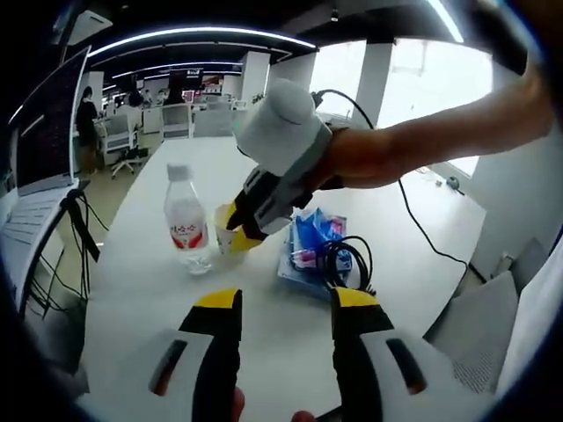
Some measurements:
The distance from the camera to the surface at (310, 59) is 377.2 cm.
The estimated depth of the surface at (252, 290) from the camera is 25.8 cm.
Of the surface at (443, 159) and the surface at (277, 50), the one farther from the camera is the surface at (277, 50).
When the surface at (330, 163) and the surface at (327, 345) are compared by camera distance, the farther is the surface at (327, 345).
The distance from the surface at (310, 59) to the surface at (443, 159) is 544.0 cm.
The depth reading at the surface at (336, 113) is 349.9 cm.
